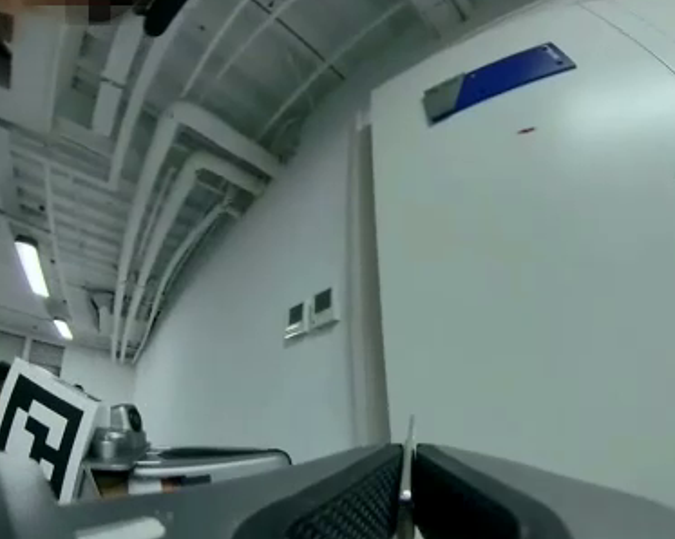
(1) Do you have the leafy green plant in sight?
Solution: no
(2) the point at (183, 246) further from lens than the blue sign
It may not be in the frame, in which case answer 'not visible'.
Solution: yes
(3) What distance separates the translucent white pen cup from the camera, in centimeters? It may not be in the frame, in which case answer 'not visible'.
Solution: not visible
